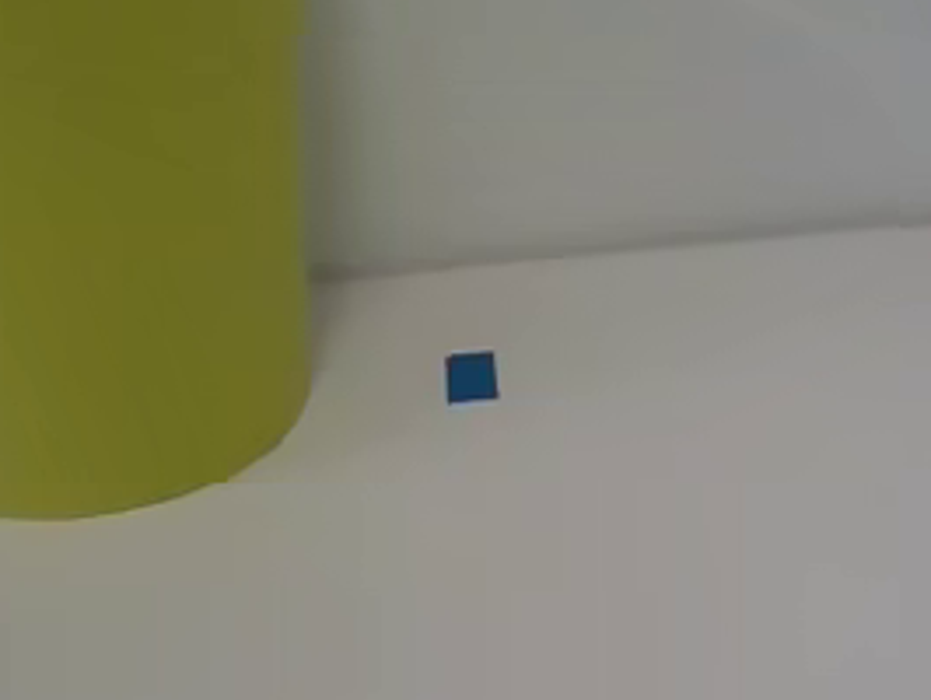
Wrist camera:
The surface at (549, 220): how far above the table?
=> 16 millimeters
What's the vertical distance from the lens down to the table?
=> 249 millimeters
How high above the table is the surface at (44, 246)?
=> 100 millimeters
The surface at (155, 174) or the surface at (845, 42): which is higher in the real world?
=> the surface at (155, 174)
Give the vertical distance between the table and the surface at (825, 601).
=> 0 millimeters
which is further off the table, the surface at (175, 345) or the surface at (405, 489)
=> the surface at (175, 345)
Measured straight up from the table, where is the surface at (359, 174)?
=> 45 millimeters
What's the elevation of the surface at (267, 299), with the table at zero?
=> 57 millimeters
